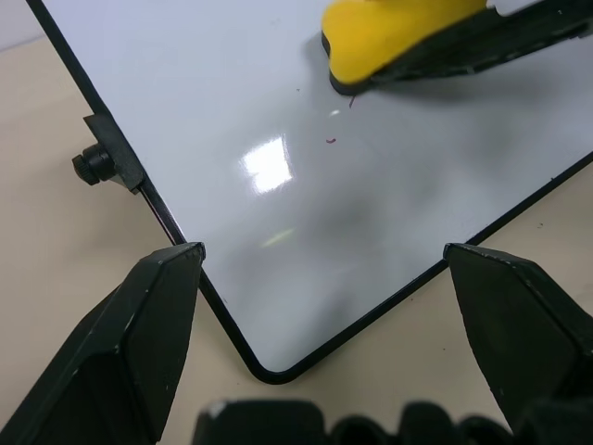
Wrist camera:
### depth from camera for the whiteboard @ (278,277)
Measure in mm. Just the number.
139

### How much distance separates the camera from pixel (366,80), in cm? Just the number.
14.9

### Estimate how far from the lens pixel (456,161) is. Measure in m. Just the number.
0.159

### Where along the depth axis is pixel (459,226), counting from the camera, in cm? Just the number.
15.6

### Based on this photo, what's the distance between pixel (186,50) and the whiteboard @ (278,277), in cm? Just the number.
9.7

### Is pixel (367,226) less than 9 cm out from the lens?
No

